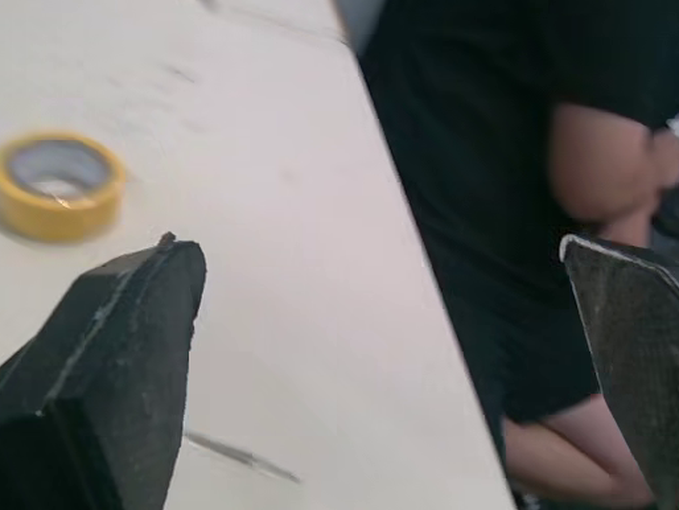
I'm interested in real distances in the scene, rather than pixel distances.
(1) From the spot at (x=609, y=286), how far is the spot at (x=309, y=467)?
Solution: Roughly 127 mm.
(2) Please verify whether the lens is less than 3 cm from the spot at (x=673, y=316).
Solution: nope
